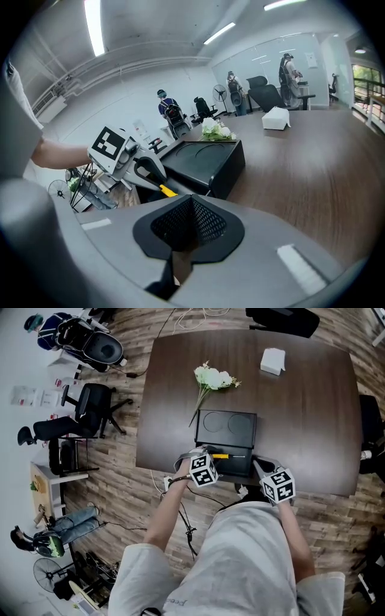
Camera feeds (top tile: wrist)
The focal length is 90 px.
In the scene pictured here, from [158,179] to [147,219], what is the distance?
0.274 metres

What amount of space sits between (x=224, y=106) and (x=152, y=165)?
4.481 m

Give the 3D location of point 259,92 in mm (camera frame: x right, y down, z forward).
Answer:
(848, -744, 880)

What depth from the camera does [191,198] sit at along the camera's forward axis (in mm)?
97

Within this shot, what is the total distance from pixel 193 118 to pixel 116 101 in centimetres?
269.1

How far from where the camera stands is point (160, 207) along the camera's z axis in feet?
0.230

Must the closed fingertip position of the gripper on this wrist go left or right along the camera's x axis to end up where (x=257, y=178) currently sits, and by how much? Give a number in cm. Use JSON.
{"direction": "right", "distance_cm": 16.0}

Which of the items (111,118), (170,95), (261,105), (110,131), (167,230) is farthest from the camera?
(170,95)

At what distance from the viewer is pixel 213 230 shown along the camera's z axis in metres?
0.062

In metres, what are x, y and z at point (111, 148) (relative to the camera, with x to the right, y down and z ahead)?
(-0.158, -0.003, 0.141)

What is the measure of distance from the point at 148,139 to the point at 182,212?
2922mm

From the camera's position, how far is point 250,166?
222 mm

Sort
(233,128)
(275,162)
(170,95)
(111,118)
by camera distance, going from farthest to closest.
(170,95), (111,118), (233,128), (275,162)

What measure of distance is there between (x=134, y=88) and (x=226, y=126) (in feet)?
10.289

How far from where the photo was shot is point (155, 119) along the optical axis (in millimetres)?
2680

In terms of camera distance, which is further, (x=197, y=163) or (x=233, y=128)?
(x=233, y=128)

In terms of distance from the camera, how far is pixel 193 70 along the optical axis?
3.121m

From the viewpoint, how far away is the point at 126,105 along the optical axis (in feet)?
7.026

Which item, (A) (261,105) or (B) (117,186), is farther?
(B) (117,186)

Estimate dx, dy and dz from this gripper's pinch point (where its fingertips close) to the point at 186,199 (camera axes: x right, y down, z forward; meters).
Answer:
(0.000, 0.001, -0.014)

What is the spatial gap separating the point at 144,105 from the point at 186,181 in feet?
9.961

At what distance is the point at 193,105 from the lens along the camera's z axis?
3365 millimetres

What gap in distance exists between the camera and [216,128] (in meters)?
0.384

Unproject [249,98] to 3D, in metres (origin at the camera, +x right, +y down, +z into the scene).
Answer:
(2.077, -1.930, 2.750)

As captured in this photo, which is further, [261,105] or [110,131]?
[261,105]

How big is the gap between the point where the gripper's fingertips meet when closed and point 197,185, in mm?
82

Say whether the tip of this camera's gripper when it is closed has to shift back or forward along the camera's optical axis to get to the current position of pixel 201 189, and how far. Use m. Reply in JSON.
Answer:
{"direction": "forward", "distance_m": 0.075}
